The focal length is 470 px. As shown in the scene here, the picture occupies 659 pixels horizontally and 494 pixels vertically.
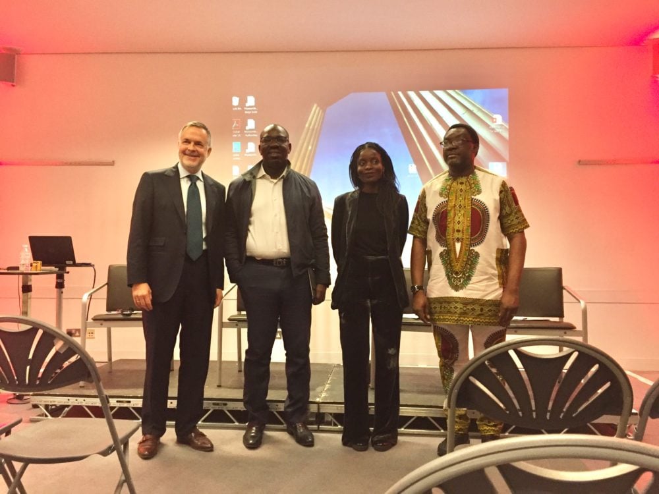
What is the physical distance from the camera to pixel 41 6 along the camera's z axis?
153 inches

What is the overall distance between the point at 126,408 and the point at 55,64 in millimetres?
3712

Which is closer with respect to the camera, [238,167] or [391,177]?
[391,177]

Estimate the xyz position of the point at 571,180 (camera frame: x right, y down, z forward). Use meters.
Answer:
(2.30, -0.64, 4.47)

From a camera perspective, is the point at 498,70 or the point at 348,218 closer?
the point at 348,218

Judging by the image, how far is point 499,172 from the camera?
4.48 m

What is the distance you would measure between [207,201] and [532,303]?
251 centimetres

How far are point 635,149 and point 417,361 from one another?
2.89 m

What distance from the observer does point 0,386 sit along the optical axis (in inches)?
58.7

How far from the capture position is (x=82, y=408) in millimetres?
3230

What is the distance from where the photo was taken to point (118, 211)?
480 cm

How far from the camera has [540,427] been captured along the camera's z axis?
129 cm

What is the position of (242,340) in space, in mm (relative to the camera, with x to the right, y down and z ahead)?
(-846, 910, 4574)

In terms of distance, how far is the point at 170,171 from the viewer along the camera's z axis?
8.16 ft

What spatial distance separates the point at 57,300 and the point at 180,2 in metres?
2.56

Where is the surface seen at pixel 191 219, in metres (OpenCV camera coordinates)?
(-0.73, -0.15, 2.48)

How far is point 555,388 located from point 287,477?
1394 mm

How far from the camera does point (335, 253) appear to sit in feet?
8.38

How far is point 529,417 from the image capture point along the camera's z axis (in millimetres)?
1291

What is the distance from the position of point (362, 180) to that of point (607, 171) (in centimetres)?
317

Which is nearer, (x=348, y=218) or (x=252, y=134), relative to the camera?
(x=348, y=218)
